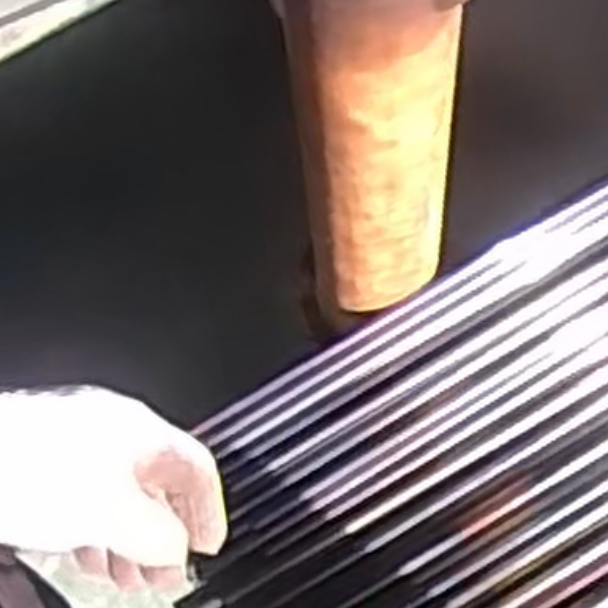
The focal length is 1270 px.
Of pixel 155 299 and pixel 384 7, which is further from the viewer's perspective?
pixel 155 299

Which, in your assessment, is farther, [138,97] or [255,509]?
[138,97]

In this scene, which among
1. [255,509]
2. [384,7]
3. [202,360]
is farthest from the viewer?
[202,360]

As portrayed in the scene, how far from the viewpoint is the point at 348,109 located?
61.7 cm

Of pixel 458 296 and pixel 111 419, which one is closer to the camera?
pixel 111 419

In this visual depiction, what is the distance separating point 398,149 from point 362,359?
9.56 inches

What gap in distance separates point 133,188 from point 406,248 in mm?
987

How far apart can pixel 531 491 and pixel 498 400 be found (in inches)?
2.72

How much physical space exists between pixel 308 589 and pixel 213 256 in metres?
0.923

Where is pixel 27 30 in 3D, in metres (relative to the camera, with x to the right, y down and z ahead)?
(-0.390, -0.386, 1.800)

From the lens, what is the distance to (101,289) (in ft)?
5.637

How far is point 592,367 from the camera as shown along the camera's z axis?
85.2 cm

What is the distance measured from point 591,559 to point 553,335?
0.161 m

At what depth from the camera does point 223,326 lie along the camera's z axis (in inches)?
66.42

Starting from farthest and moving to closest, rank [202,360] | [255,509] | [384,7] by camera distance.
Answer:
[202,360]
[255,509]
[384,7]

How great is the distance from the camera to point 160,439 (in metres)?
0.602

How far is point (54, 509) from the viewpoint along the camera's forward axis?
1.894 ft

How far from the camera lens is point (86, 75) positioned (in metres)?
1.788

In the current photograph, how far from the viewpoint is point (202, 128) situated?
67.81 inches

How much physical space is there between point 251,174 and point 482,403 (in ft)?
2.927

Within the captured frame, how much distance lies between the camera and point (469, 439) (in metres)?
0.839

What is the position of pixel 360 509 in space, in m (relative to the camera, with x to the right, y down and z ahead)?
(0.037, 0.134, 0.827)

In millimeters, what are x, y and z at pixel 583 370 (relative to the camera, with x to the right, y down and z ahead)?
(189, 45, 851)
